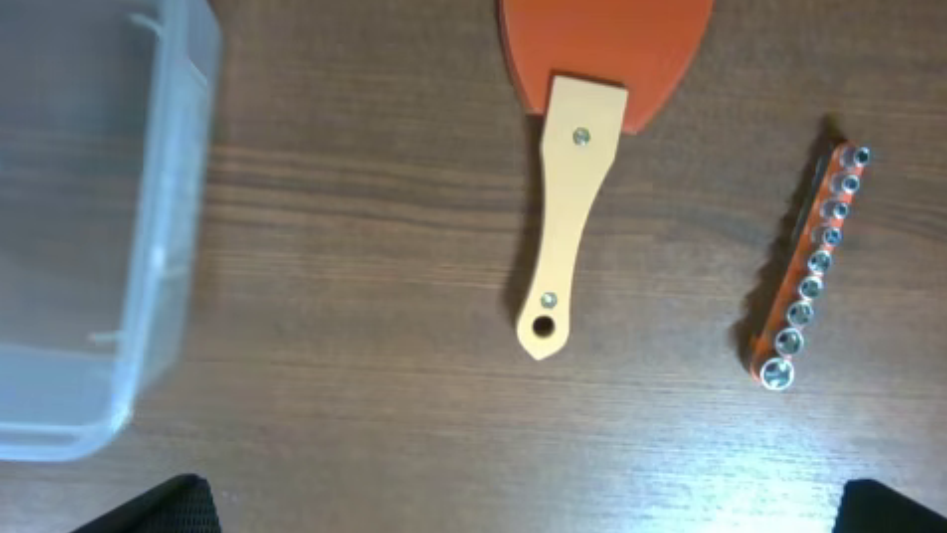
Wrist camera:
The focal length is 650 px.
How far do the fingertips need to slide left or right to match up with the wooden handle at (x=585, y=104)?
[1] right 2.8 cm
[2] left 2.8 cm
1
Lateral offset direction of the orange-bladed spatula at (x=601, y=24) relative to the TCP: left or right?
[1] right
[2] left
1
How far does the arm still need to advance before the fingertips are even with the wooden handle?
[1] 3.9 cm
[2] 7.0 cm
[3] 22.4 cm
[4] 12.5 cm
3
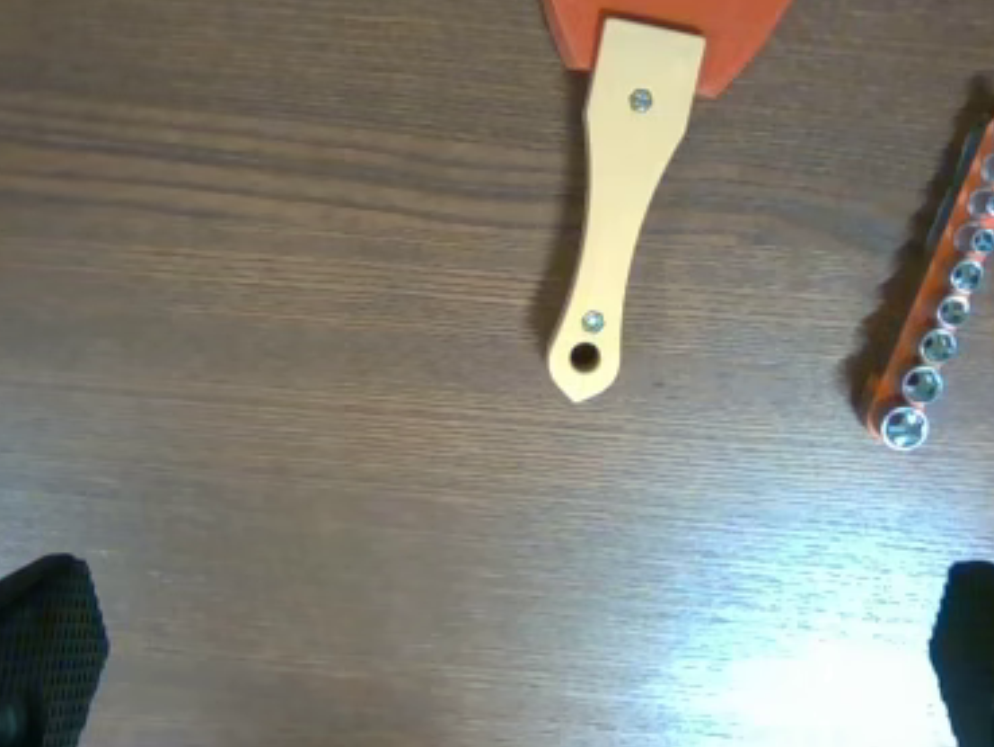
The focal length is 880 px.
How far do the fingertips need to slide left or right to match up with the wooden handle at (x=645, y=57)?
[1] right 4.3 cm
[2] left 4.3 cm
1
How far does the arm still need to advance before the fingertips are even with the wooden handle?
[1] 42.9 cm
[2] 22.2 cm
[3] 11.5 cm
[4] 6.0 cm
2
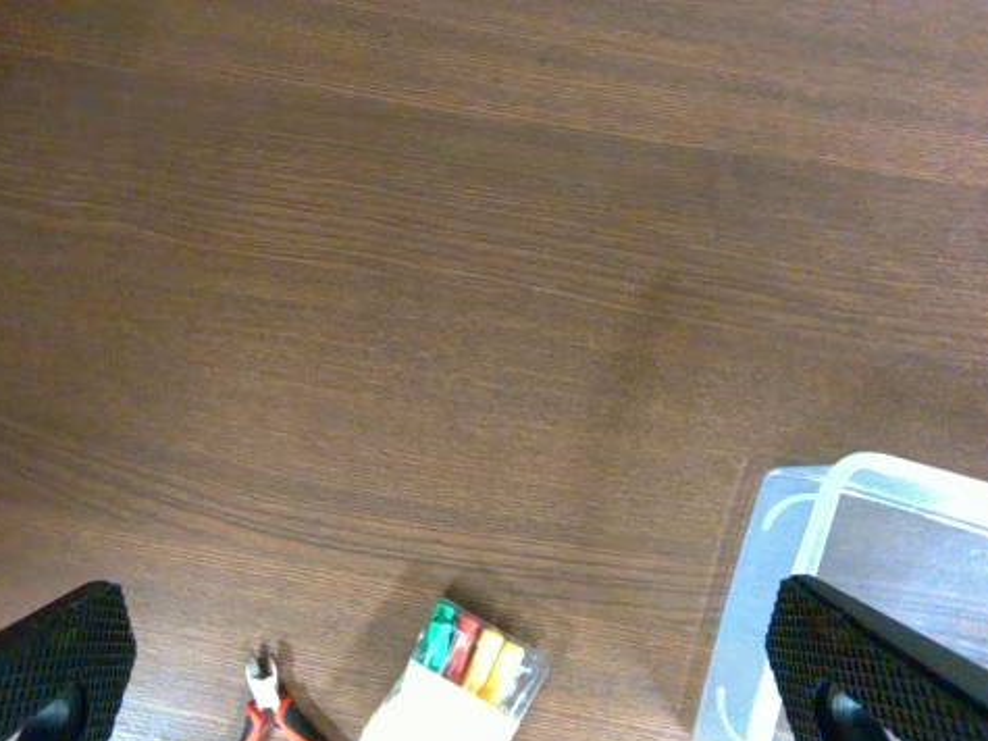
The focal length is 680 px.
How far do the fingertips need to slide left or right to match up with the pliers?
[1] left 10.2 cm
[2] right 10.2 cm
1
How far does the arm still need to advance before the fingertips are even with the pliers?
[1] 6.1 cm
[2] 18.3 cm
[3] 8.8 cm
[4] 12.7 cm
2
